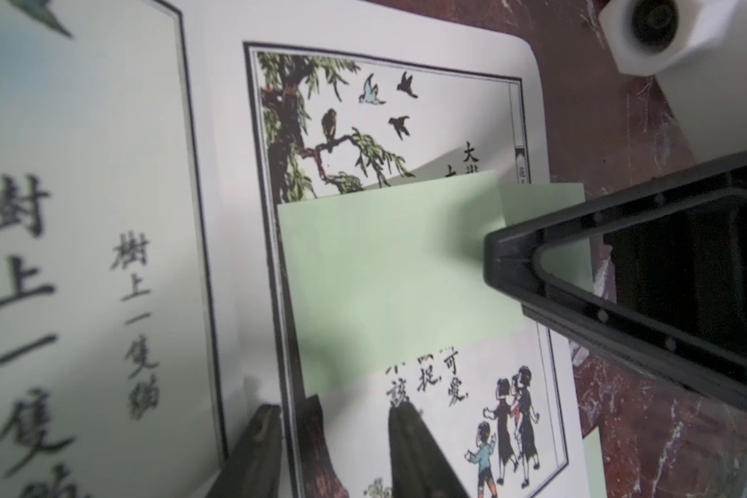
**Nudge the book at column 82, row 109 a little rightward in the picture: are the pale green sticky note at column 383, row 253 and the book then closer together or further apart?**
closer together

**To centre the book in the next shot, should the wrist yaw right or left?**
left

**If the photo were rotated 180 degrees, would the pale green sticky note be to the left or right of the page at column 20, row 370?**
left

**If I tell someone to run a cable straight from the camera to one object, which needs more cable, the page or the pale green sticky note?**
the pale green sticky note

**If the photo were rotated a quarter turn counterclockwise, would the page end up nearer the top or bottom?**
bottom

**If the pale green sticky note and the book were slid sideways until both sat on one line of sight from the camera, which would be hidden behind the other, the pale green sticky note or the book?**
the pale green sticky note

